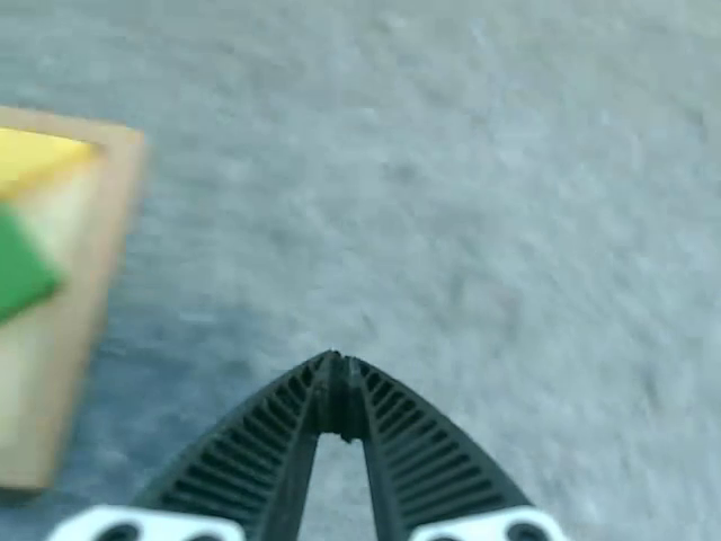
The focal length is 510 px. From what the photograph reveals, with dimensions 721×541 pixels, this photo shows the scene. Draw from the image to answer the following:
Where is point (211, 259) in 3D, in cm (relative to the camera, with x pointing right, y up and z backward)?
(-5.7, 0.4, -18.0)

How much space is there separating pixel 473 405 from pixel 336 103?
5.28 inches

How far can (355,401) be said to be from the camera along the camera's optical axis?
4.51 inches

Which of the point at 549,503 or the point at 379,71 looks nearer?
the point at 549,503

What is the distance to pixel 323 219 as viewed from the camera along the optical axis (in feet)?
0.637

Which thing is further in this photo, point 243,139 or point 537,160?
point 537,160

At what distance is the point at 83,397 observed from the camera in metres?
0.156

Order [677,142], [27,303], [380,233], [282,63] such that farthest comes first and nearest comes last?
[677,142], [282,63], [380,233], [27,303]

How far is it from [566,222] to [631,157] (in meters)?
0.053

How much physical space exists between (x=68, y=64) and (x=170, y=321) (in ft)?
0.376

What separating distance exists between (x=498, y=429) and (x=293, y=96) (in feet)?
0.504

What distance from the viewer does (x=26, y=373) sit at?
0.153 m

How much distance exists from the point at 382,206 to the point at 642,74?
0.528 feet

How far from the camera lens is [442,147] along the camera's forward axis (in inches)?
8.55

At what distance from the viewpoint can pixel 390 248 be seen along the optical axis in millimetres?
195

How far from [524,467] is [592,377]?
4.4 centimetres

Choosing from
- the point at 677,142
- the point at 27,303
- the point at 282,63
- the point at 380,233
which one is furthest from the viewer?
the point at 677,142

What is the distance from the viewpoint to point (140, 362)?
0.532 ft

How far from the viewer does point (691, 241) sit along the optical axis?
22.2cm

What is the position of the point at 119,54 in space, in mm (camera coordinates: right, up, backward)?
(-102, 87, -205)

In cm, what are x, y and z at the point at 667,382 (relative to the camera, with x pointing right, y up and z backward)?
(11.1, -4.2, -19.4)

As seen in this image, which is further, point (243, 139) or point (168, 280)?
point (243, 139)

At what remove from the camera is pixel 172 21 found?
216 mm
